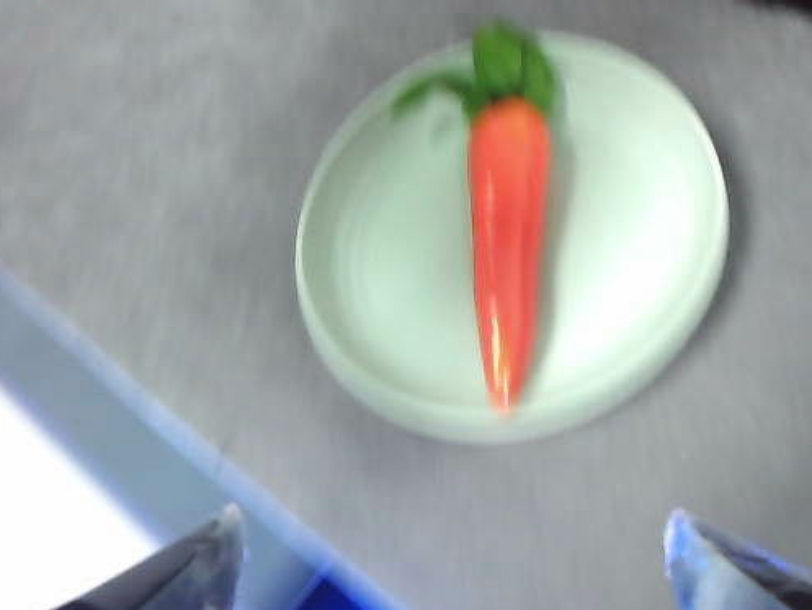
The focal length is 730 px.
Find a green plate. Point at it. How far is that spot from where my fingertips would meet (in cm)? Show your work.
Where the fingertips would meet: pixel (458, 532), depth ≈ 13.4 cm
Green plate: pixel (636, 203), depth ≈ 34.7 cm
Forward = object depth − fingertip depth = 34.7 − 13.4 = 21.3 cm
Right of the fingertips ≈ 8.3 cm
Down from the fingertips ≈ -11.4 cm
Distance = √(forward² + right² + down²) = √(21.3² + 8.3² + (-11.4)²) = 25.5 cm
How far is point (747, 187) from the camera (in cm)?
33.9
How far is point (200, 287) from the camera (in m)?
0.397
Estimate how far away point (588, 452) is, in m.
0.324
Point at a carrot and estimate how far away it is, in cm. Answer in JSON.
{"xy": [508, 97], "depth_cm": 35.0}
